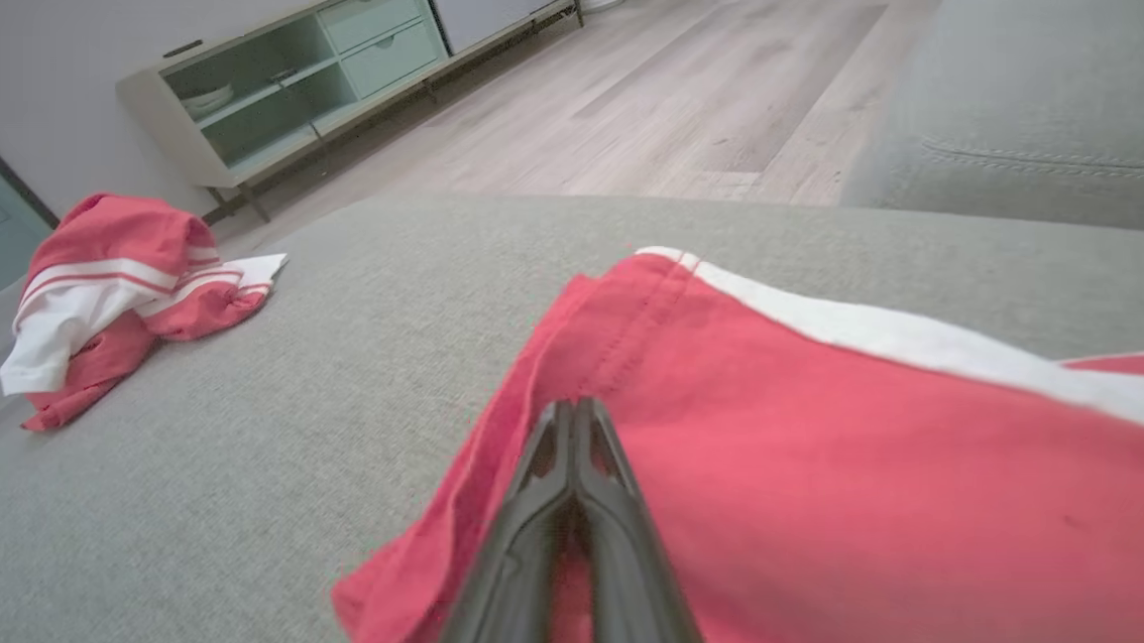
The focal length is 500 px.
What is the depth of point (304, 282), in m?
0.316
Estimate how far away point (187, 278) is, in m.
0.298
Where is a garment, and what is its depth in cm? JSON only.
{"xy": [129, 285], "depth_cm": 28.6}
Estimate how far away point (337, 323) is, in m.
0.258
